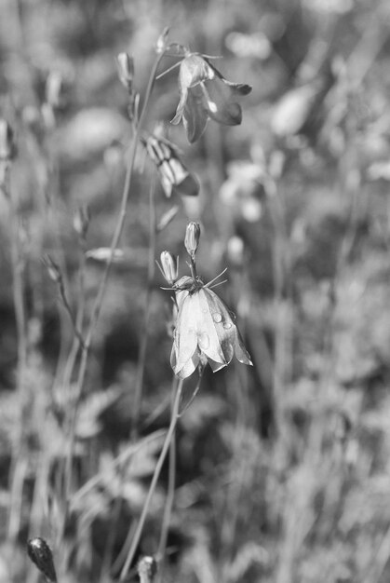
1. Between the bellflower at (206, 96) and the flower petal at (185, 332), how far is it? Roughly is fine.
6 cm.
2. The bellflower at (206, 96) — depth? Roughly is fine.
26 cm.
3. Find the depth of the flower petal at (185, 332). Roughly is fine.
23 cm.
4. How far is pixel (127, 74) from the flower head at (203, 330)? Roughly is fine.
7 cm.
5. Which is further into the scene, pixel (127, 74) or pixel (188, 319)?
Pixel (127, 74).
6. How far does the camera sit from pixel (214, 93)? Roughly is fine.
26 cm.
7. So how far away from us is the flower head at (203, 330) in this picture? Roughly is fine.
23 cm.
